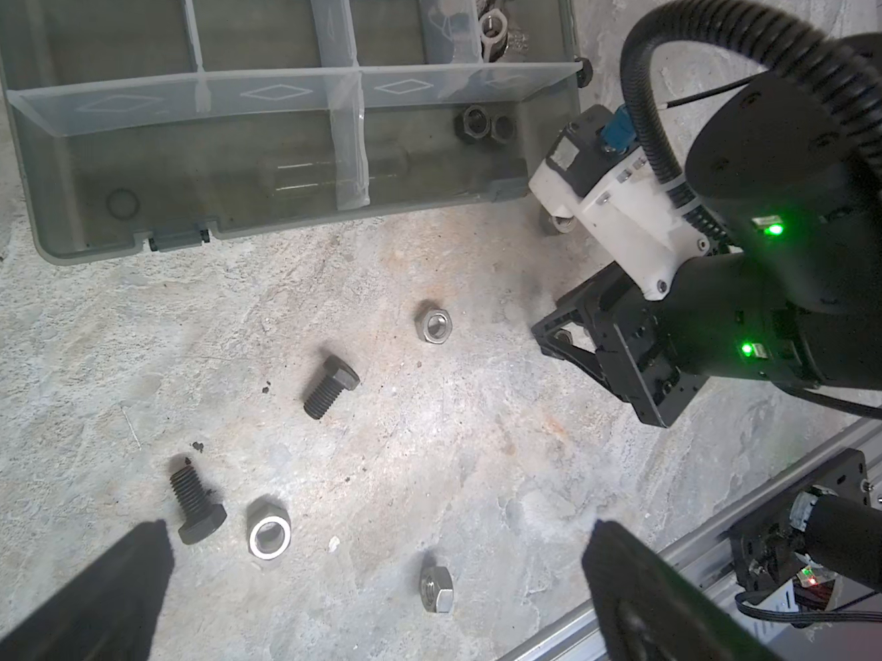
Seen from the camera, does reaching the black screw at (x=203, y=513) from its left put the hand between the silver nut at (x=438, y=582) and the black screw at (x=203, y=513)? no
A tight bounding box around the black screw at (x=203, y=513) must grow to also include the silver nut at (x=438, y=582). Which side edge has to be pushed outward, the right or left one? right
